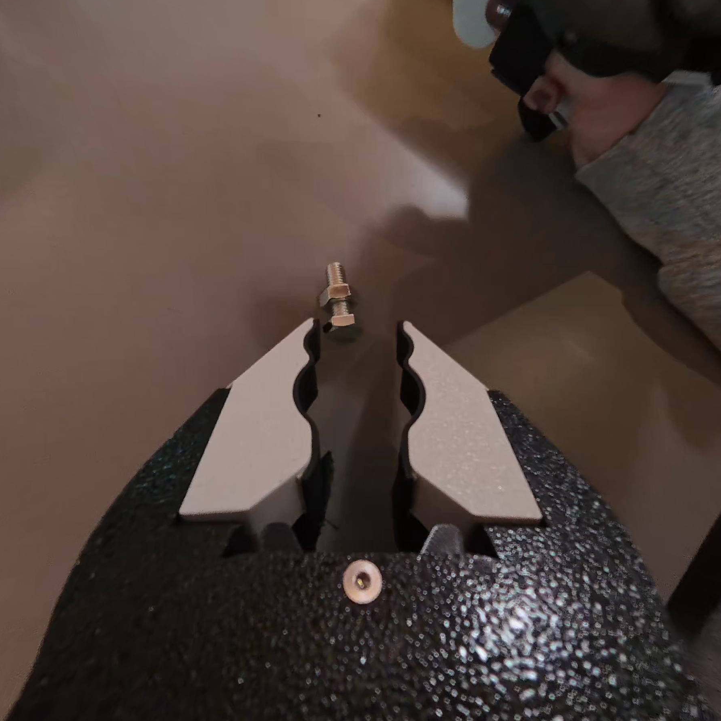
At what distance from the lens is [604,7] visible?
0.108 metres

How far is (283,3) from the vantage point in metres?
0.250

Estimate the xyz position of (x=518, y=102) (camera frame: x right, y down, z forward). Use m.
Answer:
(0.108, -0.179, 0.223)

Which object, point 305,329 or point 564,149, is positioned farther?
point 564,149

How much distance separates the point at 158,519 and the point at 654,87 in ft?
0.776

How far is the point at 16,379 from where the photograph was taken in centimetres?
14.5

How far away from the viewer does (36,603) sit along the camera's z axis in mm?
119

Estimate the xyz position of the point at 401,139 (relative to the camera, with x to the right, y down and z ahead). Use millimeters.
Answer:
(26, -143, 207)

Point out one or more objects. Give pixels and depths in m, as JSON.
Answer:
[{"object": "bolt", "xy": [339, 302], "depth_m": 0.152}]

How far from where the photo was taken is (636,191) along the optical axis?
0.165 metres

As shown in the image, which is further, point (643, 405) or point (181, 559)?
point (643, 405)

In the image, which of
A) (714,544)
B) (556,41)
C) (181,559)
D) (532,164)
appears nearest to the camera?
(181,559)

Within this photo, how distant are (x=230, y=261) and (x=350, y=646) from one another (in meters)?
0.170

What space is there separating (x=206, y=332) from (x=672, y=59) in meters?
0.208

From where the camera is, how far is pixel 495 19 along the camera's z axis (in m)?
0.141

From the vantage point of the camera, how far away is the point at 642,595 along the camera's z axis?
0.053 meters

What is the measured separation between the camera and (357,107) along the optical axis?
215mm

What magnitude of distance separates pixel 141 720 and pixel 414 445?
0.193 feet
